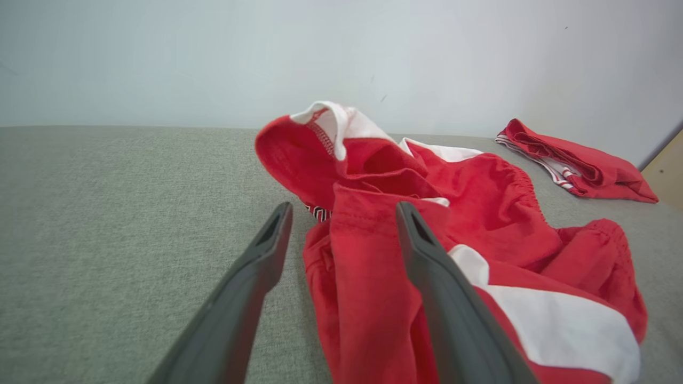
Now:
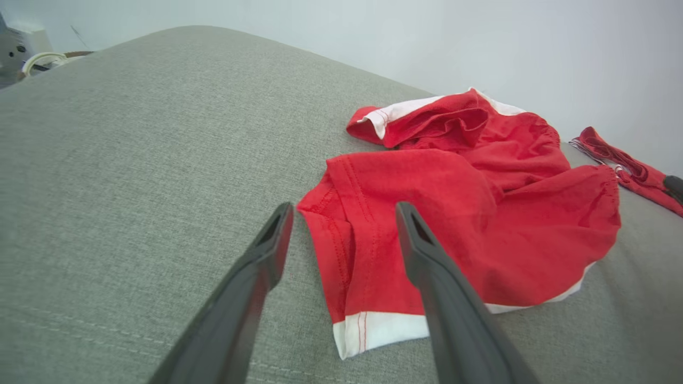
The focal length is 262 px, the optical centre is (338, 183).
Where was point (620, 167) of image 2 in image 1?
[568, 171]
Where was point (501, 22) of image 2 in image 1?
[383, 14]
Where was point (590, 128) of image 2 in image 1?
[515, 120]
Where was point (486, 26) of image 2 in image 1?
[367, 23]
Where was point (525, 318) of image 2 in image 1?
out of view
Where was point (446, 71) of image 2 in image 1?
[336, 88]
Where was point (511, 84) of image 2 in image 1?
[414, 83]
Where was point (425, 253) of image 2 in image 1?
on the gripper
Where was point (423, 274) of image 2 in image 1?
on the gripper
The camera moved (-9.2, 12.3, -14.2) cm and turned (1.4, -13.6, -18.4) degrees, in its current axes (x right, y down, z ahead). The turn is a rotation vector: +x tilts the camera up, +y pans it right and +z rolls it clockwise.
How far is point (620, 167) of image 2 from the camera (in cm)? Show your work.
Match in image 1: (568, 171)
Lens distortion: too large to triangulate
Estimated depth ~ 39.2 cm
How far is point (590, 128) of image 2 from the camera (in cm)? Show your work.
Match in image 1: (515, 120)
Lens distortion: too large to triangulate
Estimated depth ~ 47.5 cm
